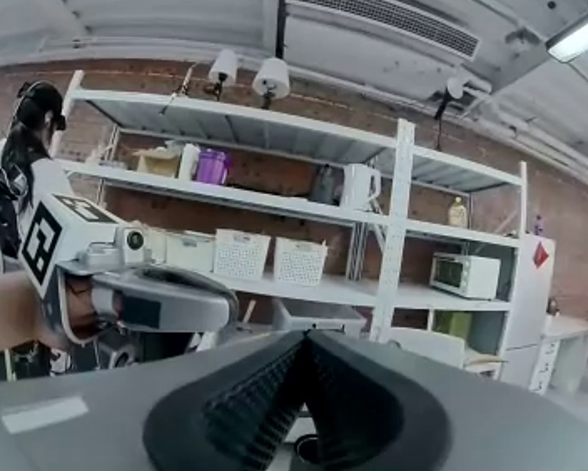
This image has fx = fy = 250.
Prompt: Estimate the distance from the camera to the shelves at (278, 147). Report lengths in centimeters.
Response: 170

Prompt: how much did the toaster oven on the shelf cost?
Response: i can't tell its price from a photo.

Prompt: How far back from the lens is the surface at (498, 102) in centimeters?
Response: 189

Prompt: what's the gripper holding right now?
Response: nothing, it's empty

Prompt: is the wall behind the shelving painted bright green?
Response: no, it's a reddish-brown brick wall.

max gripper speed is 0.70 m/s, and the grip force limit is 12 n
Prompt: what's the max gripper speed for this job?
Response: 0.70 m/s

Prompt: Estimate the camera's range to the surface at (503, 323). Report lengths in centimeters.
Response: 135

